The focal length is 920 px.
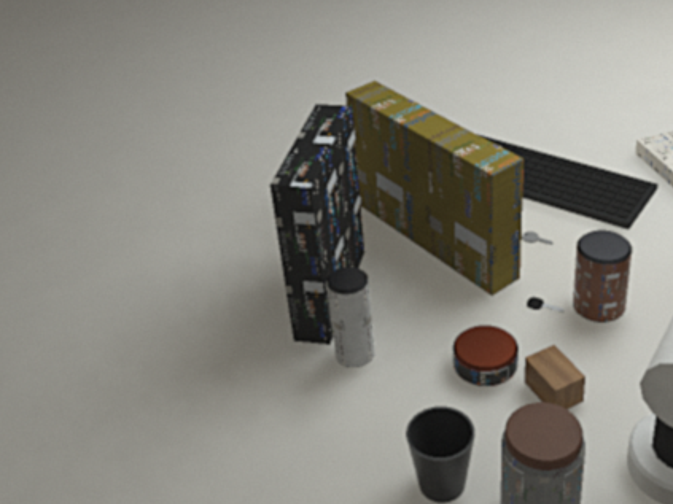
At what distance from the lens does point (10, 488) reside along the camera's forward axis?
1134 mm

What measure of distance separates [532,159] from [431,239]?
0.973 ft

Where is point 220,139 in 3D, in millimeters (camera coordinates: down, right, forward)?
(-213, -217, 1738)

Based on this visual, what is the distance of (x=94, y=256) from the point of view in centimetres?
148.0

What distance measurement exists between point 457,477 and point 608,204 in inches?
23.83

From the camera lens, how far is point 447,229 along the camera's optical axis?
1.334 meters

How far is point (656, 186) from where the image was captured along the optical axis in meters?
1.470

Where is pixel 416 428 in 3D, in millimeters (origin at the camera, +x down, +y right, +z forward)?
(197, 90, 1045)

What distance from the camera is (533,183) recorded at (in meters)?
1.505

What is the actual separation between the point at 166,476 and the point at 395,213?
0.534 metres

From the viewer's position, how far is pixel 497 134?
1667 millimetres

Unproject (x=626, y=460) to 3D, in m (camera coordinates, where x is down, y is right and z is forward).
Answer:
(0.242, 0.337, 1.068)

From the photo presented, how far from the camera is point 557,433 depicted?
94.0 cm

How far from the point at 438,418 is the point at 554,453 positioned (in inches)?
6.64

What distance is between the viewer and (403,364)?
1.226m

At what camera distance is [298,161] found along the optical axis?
1161mm
